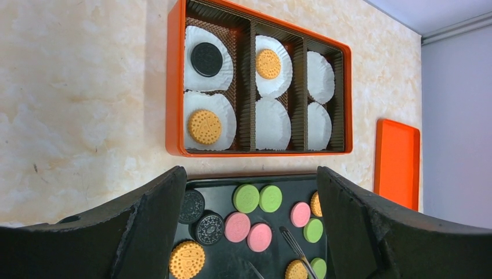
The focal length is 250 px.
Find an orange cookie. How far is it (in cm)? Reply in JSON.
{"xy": [203, 122], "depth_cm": 34.4}
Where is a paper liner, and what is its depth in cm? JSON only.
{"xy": [202, 83], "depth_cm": 35.0}
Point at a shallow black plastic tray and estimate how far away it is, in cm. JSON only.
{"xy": [228, 256], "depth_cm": 37.5}
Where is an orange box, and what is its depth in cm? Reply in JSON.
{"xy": [219, 14], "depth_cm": 34.2}
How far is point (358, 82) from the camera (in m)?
0.577
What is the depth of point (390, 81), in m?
0.655
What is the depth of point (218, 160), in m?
0.372
